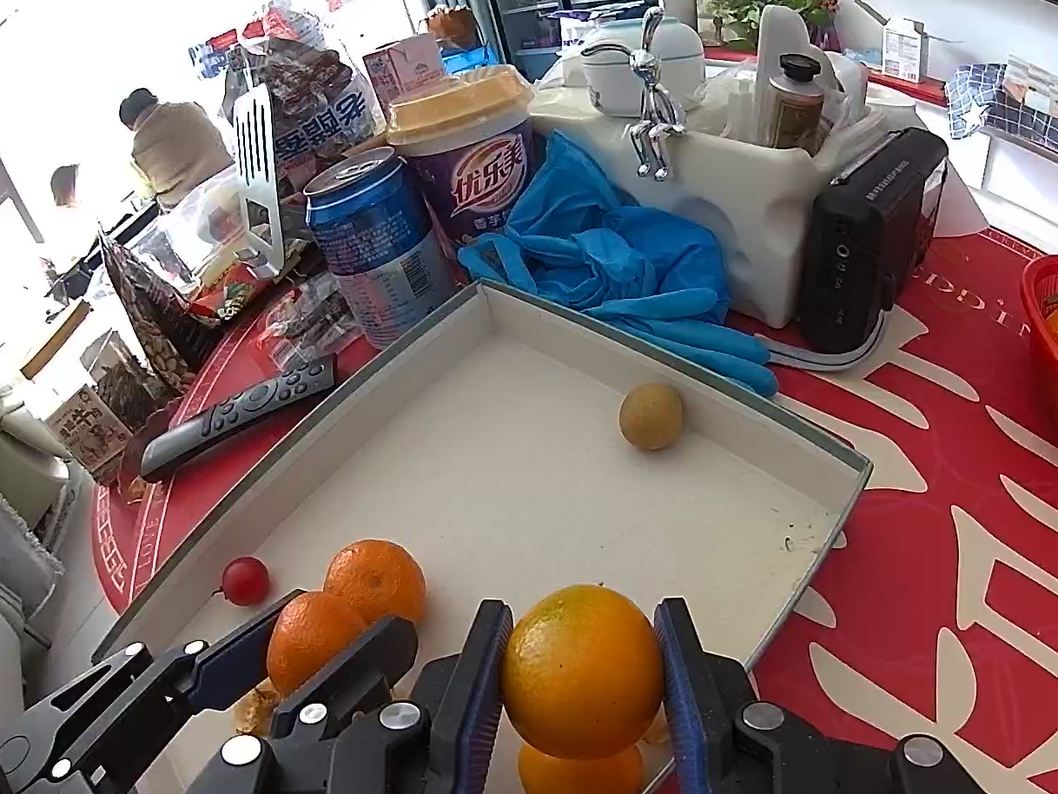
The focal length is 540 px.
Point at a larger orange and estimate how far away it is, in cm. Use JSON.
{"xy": [579, 669], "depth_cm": 9.4}
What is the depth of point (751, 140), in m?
0.190
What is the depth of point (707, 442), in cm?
21.8
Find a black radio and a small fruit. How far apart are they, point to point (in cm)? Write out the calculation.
Black radio: pixel (869, 233), depth ≈ 17.7 cm
Small fruit: pixel (652, 410), depth ≈ 20.6 cm
Gap in the image plane ≈ 11.4 cm
Depth gap = 20.6 - 17.7 = 2.9 cm
Total distance = √(gap in the image plane² + depth gap²) = √(11.4² + 2.9²) = 11.8 cm
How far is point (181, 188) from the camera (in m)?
1.232
